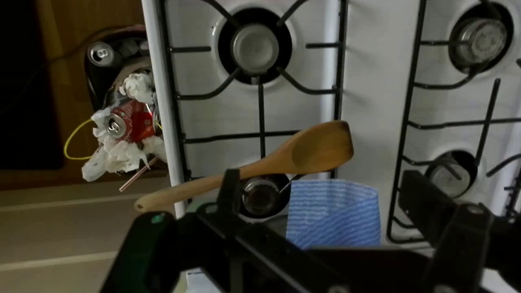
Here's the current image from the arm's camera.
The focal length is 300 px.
Which way should I push the handle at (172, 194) to get it farther from the burner grate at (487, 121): right or left, from the camera's view?
Options: right | left
-> left
Taking image rows numbered from the top, is the row of the burner grate minus the row of the handle positive or negative?
Options: positive | negative
-> negative
Mirror this picture across its horizontal midline: is the handle now right or left of centre?
Options: left | right
-> left
If the picture were mirrored top-to-bottom, would the handle then sit nearer the top edge than the burner grate?
Options: yes | no
-> yes
To look directly at the burner grate, should a person facing the camera head-on turn left or right?
Options: right | left
-> left
